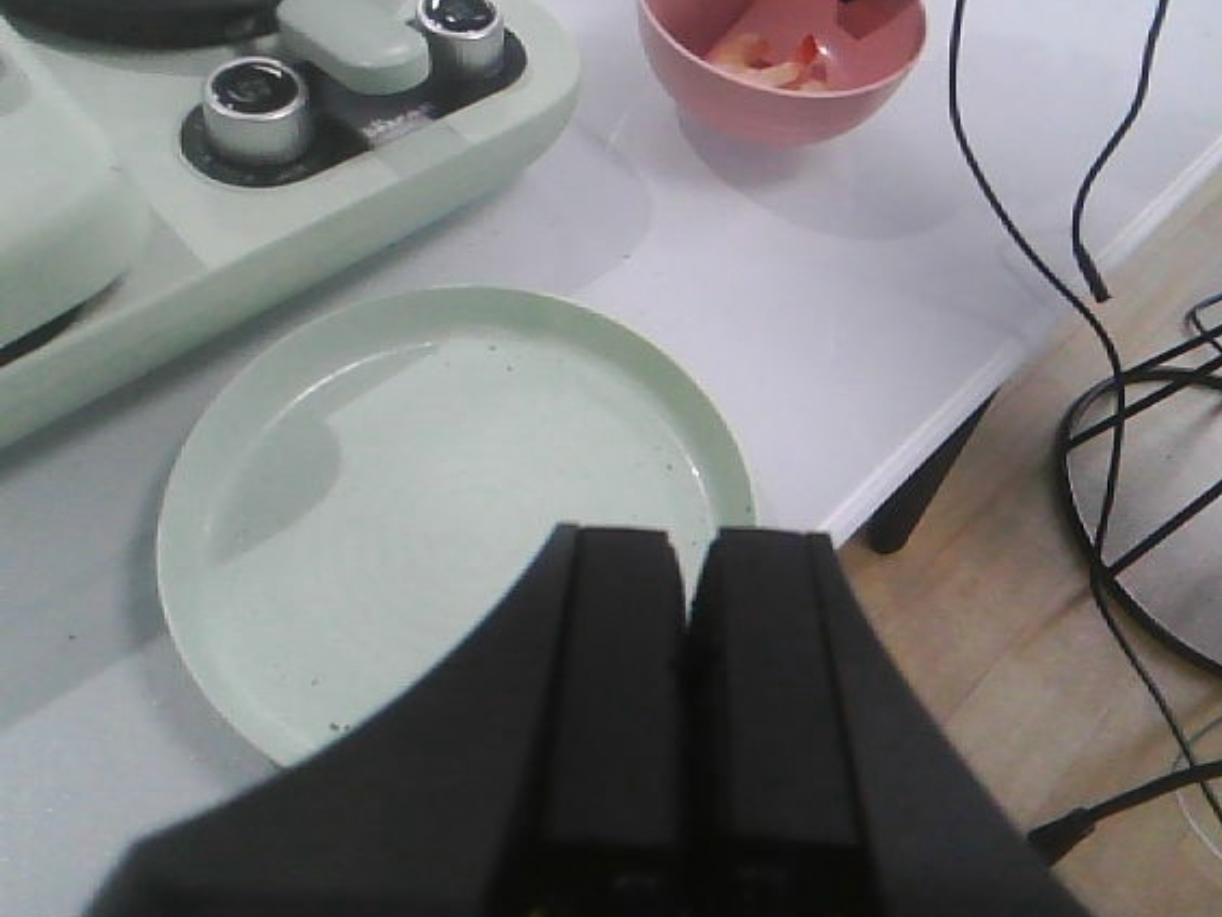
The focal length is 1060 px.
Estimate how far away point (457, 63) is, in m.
0.398
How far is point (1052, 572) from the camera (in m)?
1.320
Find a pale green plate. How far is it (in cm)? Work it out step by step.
Position in the image: (435, 496)
Endpoints: (160, 603), (689, 378)
Apparent size = √((689 - 160)² + (603 - 378)²) = 575 px
Real size ≈ 18.4 cm
Distance = focal length · real size / apparent size = 1060 · 18.4 / 575 = 33.9 cm
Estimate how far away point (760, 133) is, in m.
0.466
